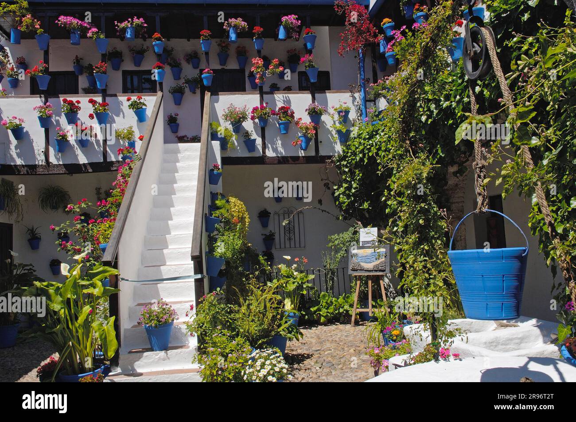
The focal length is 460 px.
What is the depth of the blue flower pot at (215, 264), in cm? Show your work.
Endpoints: (212, 255), (212, 277)
Actual size ≈ 30.4 cm
Apparent size = 277 − 255 = 22 px
Depth = focal length × actual size / apparent size = 460 × 30.4 / 22 = 635.6 cm
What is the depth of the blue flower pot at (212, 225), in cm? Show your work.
Endpoints: (210, 215), (210, 233)
Actual size ≈ 26.8 cm
Apparent size = 233 − 215 = 18 px
Depth = focal length × actual size / apparent size = 460 × 26.8 / 18 = 684.9 cm
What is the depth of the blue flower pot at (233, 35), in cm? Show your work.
Endpoints: (232, 26), (232, 42)
Actual size ≈ 35.8 cm
Apparent size = 42 − 26 = 16 px
Depth = focal length × actual size / apparent size = 460 × 35.8 / 16 = 1029.2 cm
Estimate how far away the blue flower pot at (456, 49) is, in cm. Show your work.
Endpoints: (456, 37), (454, 62)
Actual size ≈ 35.2 cm
Apparent size = √((456 − 454)² + (62 − 37)²) = 25 px
Depth = focal length × actual size / apparent size = 460 × 35.2 / 25 = 647.7 cm
